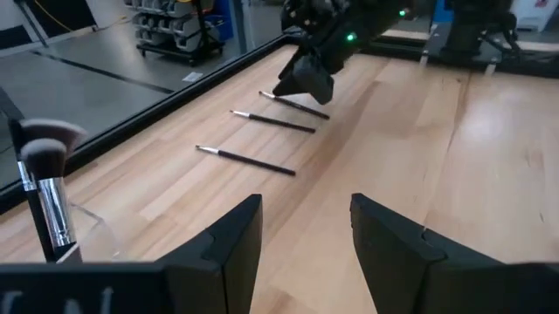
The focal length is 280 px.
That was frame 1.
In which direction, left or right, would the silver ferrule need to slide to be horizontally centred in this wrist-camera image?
right
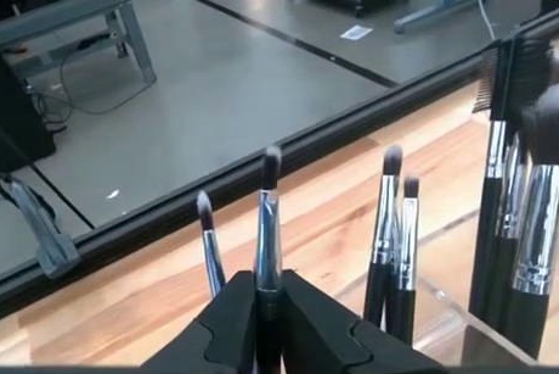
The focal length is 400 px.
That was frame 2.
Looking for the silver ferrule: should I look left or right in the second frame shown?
right
